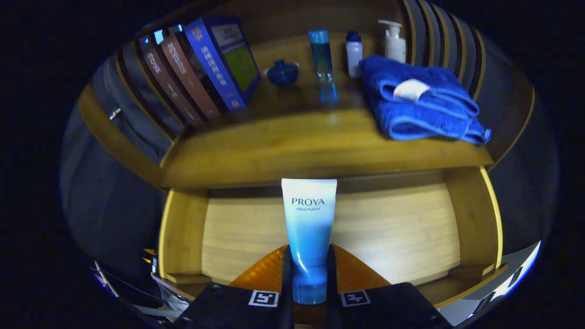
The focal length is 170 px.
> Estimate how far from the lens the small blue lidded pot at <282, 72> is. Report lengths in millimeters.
It's 312 millimeters away.
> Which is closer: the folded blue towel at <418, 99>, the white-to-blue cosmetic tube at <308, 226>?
The white-to-blue cosmetic tube is closer to the camera.
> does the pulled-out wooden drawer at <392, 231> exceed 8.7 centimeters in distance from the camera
Yes
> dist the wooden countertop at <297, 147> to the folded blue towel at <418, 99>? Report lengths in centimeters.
Around 17.9 centimeters, point to point.
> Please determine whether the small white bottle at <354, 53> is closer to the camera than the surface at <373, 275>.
No
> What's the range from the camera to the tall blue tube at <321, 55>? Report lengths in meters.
0.278 meters from the camera.
